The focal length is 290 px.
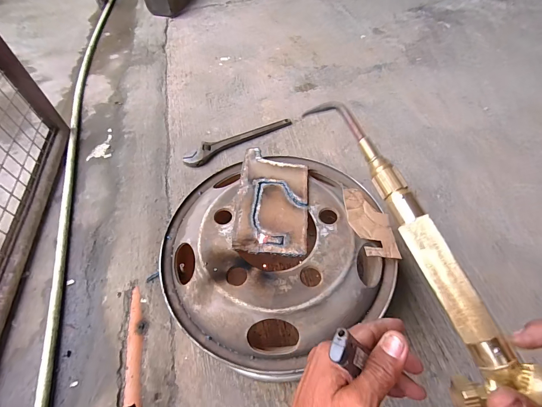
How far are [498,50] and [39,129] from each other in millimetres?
1780

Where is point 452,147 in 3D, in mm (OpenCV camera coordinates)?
(574, -176, 919)

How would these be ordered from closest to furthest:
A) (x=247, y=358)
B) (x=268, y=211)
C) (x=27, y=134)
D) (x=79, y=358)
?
(x=247, y=358)
(x=268, y=211)
(x=79, y=358)
(x=27, y=134)

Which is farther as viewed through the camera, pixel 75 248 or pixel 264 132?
pixel 264 132

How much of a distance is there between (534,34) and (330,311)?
1.66 m

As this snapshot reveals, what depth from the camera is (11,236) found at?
2.391 feet

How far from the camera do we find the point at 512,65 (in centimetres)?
116.3

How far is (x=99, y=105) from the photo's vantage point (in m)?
1.16

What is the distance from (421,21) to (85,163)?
164.0 cm

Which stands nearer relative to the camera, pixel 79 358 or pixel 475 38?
pixel 79 358

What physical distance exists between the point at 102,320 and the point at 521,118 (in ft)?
4.55

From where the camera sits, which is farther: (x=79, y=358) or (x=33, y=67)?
(x=33, y=67)

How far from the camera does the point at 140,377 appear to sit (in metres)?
0.57

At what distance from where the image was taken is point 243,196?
1.863 ft

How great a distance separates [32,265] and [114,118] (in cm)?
60.2

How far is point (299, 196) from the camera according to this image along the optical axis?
1.838 ft

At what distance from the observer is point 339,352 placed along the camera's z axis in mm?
199

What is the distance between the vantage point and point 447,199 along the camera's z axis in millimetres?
806

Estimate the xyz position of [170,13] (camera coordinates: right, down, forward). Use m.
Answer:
(-0.553, -1.048, 1.605)

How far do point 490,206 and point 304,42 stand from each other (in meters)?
1.07

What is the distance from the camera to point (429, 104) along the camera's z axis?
1059 millimetres

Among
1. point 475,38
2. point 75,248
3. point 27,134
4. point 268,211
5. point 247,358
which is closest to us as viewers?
point 247,358

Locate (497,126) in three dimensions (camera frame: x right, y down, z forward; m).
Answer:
(0.762, -0.260, 0.976)
